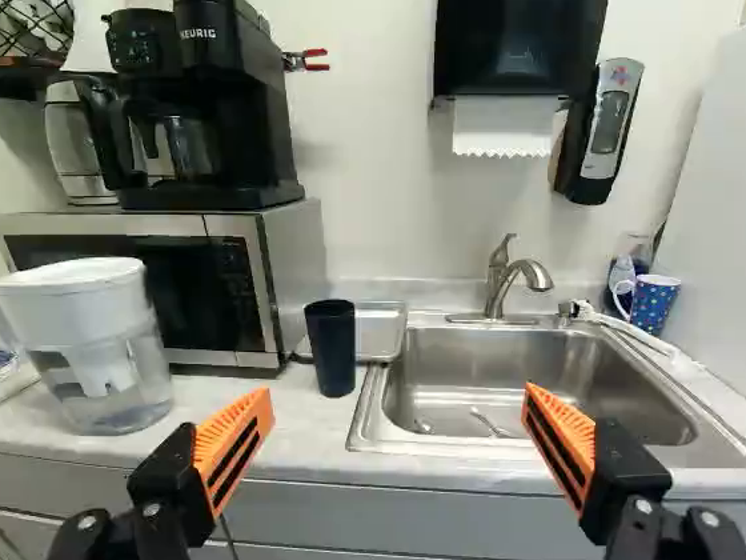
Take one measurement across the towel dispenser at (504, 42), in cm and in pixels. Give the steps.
True span: about 28.8 cm
Edges: (436, 42), (598, 42)
Span in pixels = 598 - 436 = 162 px
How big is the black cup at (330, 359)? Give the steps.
True span: about 17.9 cm
Edges: (330, 300), (330, 396)
Span in pixels = 396 - 300 = 96 px
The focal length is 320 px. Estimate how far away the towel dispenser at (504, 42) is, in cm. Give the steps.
Distance from the camera = focal length * true span / span in pixels = 320 * 28.8 / 162 = 56.9 cm
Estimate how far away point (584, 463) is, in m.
0.121
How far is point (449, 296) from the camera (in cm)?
96.0
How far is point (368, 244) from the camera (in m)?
0.940
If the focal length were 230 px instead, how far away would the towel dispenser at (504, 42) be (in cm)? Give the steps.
Distance from the camera = focal length * true span / span in pixels = 230 * 28.8 / 162 = 40.9 cm
